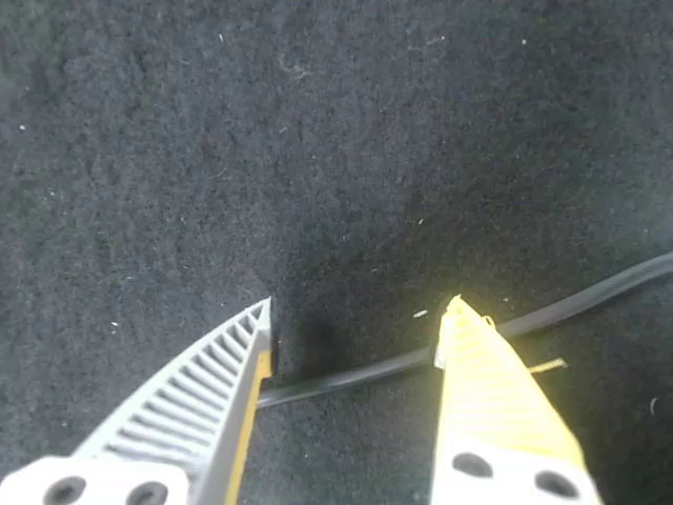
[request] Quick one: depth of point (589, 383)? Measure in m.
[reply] 0.129 metres
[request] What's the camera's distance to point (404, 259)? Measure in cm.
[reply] 13.1 centimetres
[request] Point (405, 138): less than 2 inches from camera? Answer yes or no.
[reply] No
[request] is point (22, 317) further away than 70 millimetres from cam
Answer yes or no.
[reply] Yes
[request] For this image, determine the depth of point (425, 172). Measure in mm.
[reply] 130 millimetres
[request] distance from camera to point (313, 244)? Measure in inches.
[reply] 5.2 inches
